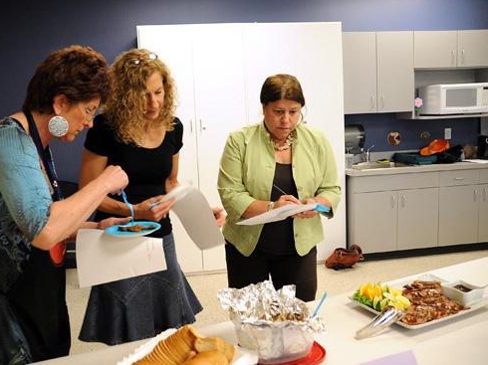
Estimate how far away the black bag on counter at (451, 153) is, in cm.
473.8
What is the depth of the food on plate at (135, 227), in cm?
147.1
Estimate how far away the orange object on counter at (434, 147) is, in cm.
484.8
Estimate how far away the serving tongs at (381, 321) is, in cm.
130.9
